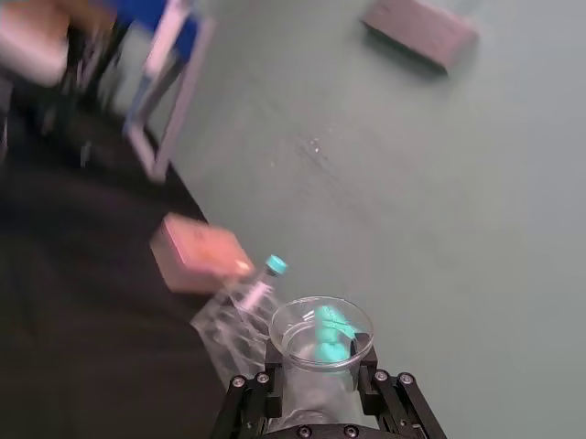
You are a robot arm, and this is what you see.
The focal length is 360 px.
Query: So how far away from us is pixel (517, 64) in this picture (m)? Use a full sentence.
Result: The distance from the camera to pixel (517, 64) is 0.650 metres.
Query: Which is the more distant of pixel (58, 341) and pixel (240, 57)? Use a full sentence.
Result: Out of pixel (58, 341) and pixel (240, 57), the one further from the camera is pixel (240, 57).
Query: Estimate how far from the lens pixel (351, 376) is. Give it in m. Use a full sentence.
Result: Seen from the camera, pixel (351, 376) lies at a depth of 0.139 metres.
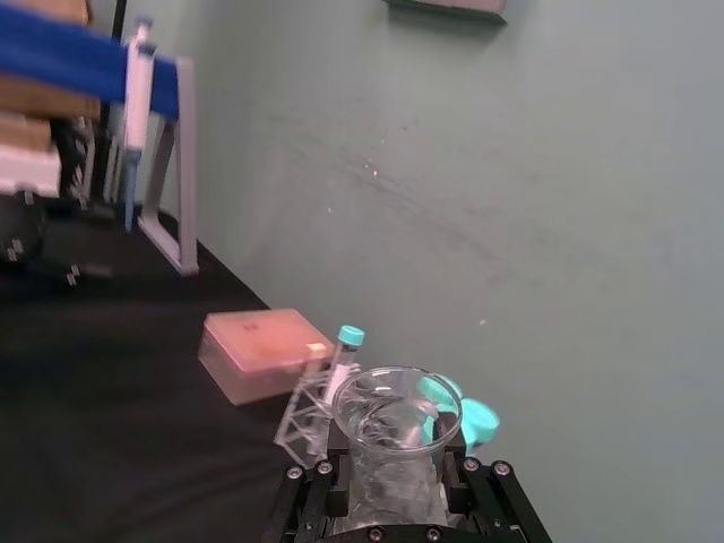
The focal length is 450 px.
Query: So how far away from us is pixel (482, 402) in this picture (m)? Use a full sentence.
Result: The distance from the camera to pixel (482, 402) is 0.727 metres.
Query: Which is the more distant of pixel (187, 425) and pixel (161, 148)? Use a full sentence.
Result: Out of pixel (187, 425) and pixel (161, 148), the one further from the camera is pixel (161, 148).
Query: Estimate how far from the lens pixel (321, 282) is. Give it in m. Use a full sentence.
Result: Seen from the camera, pixel (321, 282) lies at a depth of 0.961 metres.
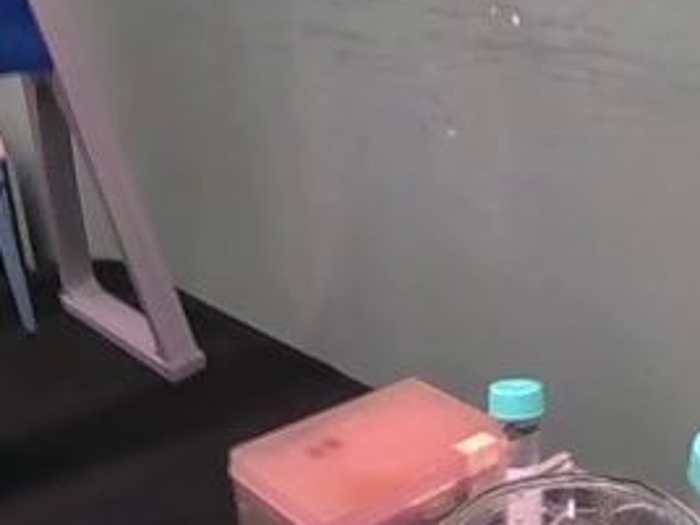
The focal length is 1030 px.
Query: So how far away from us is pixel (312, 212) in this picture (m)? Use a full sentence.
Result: The distance from the camera to pixel (312, 212) is 1.170 metres.
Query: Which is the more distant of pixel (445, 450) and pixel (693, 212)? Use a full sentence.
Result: Out of pixel (445, 450) and pixel (693, 212), the one further from the camera is pixel (693, 212).
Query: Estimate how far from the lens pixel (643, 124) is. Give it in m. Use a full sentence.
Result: Seen from the camera, pixel (643, 124) lies at a depth of 0.775 metres.
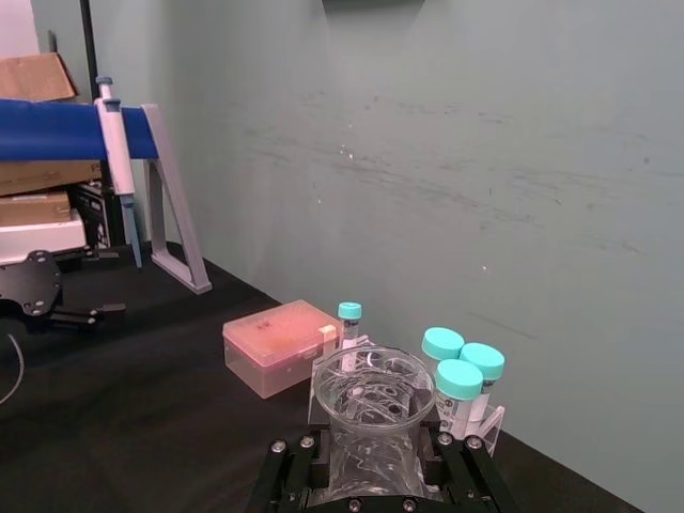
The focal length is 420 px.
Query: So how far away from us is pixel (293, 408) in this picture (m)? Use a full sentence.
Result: The distance from the camera to pixel (293, 408) is 0.433 metres.
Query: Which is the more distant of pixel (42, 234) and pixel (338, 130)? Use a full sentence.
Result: Out of pixel (42, 234) and pixel (338, 130), the one further from the camera is pixel (42, 234).
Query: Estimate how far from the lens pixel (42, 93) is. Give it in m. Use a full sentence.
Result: Seen from the camera, pixel (42, 93) lies at a depth of 1.572 metres.
